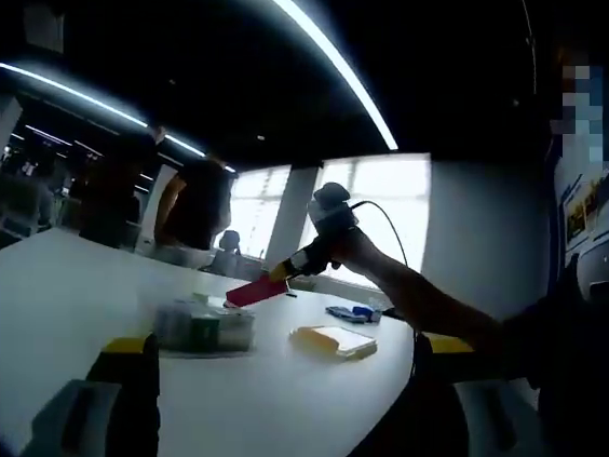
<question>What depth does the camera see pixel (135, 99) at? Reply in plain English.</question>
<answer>Close to 8.4 ft.</answer>
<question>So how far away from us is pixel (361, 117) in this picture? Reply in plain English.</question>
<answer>Estimated at 9.2 ft.</answer>
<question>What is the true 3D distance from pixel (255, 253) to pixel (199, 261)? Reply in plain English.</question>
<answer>Around 8.7 ft, point to point.</answer>
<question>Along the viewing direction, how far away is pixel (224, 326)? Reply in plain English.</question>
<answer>1.1 ft, roughly.</answer>
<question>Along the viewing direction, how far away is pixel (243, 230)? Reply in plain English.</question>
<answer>14.4 ft from the camera.</answer>
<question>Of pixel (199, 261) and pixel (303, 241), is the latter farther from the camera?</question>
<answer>Yes</answer>
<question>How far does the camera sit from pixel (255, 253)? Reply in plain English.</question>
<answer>13.0 ft.</answer>
